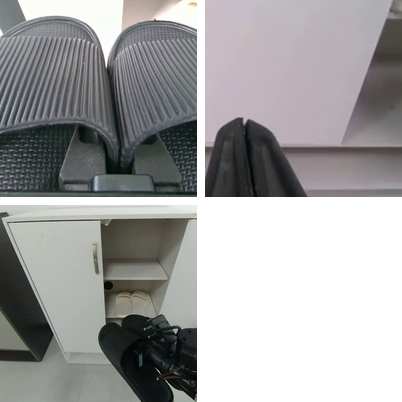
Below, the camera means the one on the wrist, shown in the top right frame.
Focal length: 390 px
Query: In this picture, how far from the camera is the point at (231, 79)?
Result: 22.0 inches or so.
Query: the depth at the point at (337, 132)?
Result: I'd estimate 26.0 inches.
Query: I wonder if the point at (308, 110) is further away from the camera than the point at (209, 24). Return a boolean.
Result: true
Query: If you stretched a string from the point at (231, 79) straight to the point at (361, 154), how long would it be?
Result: Around 14.8 inches, point to point.
